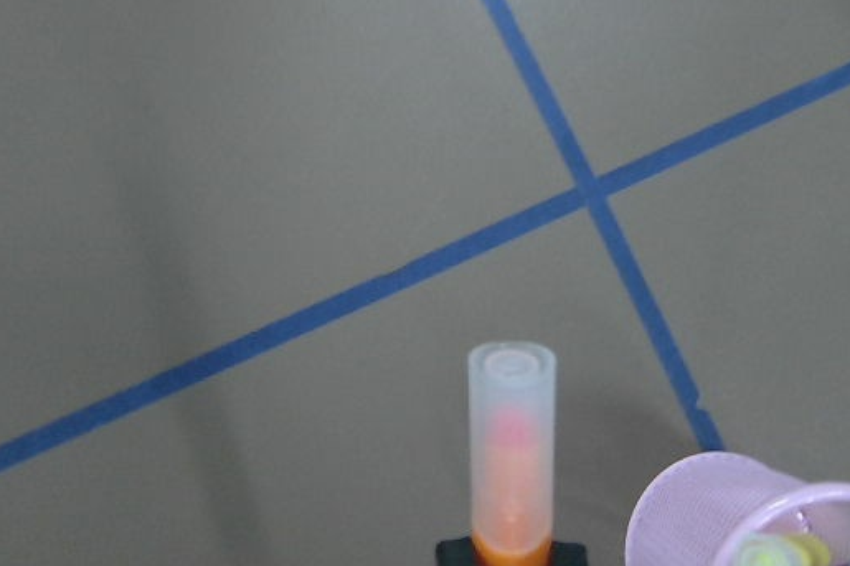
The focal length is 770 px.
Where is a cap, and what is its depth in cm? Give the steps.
Location: (509, 438)
Endpoints: (471, 454), (553, 454)
Apparent size = 553 − 471 = 82 px
Physical size ≈ 1.7 cm
Distance = focal length × physical size ÷ apparent size = 770 × 1.7 ÷ 82 = 16.0 cm
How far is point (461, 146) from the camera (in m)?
0.35
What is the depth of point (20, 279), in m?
0.33
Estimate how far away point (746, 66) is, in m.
0.37
